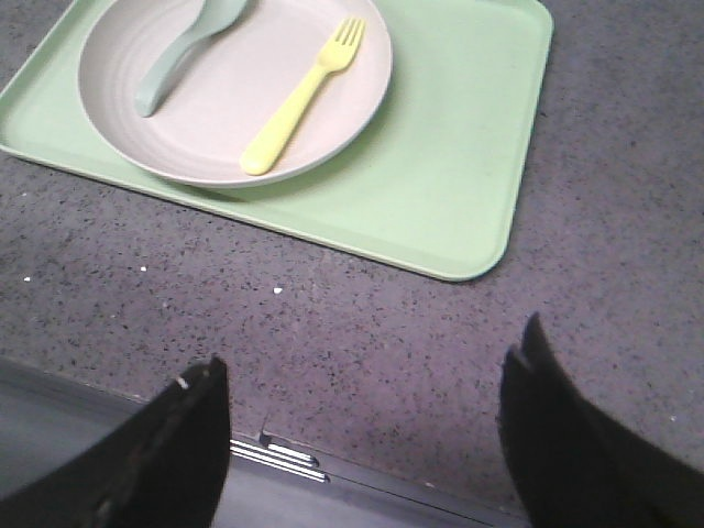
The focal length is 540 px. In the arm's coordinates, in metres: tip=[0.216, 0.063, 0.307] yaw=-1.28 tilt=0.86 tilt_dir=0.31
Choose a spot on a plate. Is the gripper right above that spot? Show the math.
Plate: pixel (235, 77)
Where the gripper would land: (372, 489)
Error right in the picture ≈ -0.096 m
Error up in the picture ≈ 0.287 m
Picture right, in the arm's axes = (cos(yaw), sin(yaw)) = (cos(-1.28), sin(-1.28)) = (0.287, -0.958)
Picture up, in the arm's axes = (-sin(yaw), cos(yaw)) = (0.958, 0.287)
Move = error right × picture right + error up × picture up = -0.096 × (0.287, -0.958) + 0.287 × (0.958, 0.287) = (0.247, 0.174) m
New position = tip + move = (0.216, 0.063) + (0.247, 0.174) = (0.463, 0.237) m
Distance to move = √(0.247² + 0.174²) = 0.302 m
Lined up (within 0.02 m)? 0.302 ≥ 0.02, so no
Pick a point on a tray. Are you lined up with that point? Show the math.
Tray: pixel (419, 197)
Where the gripper would land: (372, 489)
Error right in the picture ≈ 0.037 m
Error up in the picture ≈ 0.181 m
Picture right, in the arm's axes = (cos(yaw), sin(yaw)) = (cos(-1.28), sin(-1.28)) = (0.287, -0.958)
Picture up, in the arm's axes = (-sin(yaw), cos(yaw)) = (0.958, 0.287)
Move = error right × picture right + error up × picture up = 0.037 × (0.287, -0.958) + 0.181 × (0.958, 0.287) = (0.184, 0.017) m
New position = tip + move = (0.216, 0.063) + (0.184, 0.017) = (0.400, 0.080) m
Distance to move = √(0.184² + 0.017²) = 0.185 m
Lined up (within 0.02 m)? 0.185 ≥ 0.02, so no
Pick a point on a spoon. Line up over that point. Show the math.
Spoon: pixel (147, 96)
Where the gripper would land: (372, 489)
Error right in the picture ≈ -0.154 m
Error up in the picture ≈ 0.260 m
Picture right, in the arm's axes = (cos(yaw), sin(yaw)) = (cos(-1.28), sin(-1.28)) = (0.287, -0.958)
Picture up, in the arm's axes = (-sin(yaw), cos(yaw)) = (0.958, 0.287)
Move = error right × picture right + error up × picture up = -0.154 × (0.287, -0.958) + 0.260 × (0.958, 0.287) = (0.205, 0.222) m
New position = tip + move = (0.216, 0.063) + (0.205, 0.222) = (0.421, 0.285) m
Distance to move = √(0.205² + 0.222²) = 0.302 m
Lined up before moving (within 0.02 m)? 0.302 ≥ 0.02, so no
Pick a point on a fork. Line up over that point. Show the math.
Fork: pixel (338, 52)
Where the gripper would land: (372, 489)
Error right in the picture ≈ -0.017 m
Error up in the picture ≈ 0.309 m
Picture right, in the arm's axes = (cos(yaw), sin(yaw)) = (cos(-1.28), sin(-1.28)) = (0.287, -0.958)
Picture up, in the arm's axes = (-sin(yaw), cos(yaw)) = (0.958, 0.287)
Move = error right × picture right + error up × picture up = -0.017 × (0.287, -0.958) + 0.309 × (0.958, 0.287) = (0.291, 0.105) m
New position = tip + move = (0.216, 0.063) + (0.291, 0.105) = (0.507, 0.168) m
Distance to move = √(0.291² + 0.105²) = 0.309 m
Lined up before moving (within 0.02 m)? 0.309 ≥ 0.02, so no
